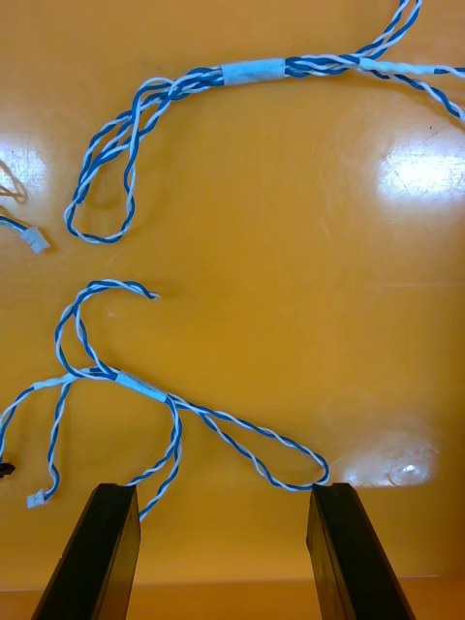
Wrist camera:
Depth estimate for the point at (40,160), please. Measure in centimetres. 12.8
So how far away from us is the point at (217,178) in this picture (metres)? 0.131
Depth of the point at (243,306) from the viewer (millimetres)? 141
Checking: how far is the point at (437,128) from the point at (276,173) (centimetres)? 5.6
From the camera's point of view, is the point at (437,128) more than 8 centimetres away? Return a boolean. True
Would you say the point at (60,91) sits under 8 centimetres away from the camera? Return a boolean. False
